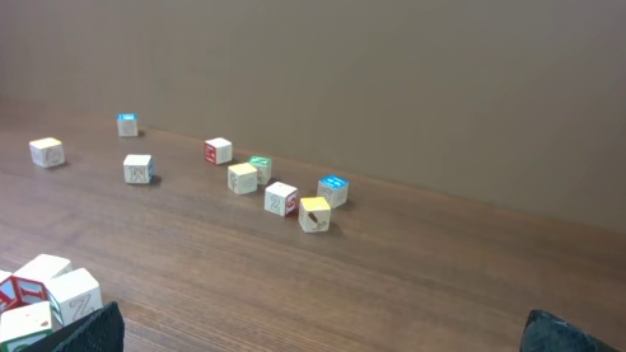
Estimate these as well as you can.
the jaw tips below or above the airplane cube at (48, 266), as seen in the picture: below
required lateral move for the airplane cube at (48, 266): left
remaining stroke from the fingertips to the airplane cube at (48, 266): 8.0 in
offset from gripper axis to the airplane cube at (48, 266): left by 8.9 in / down by 5.3 in
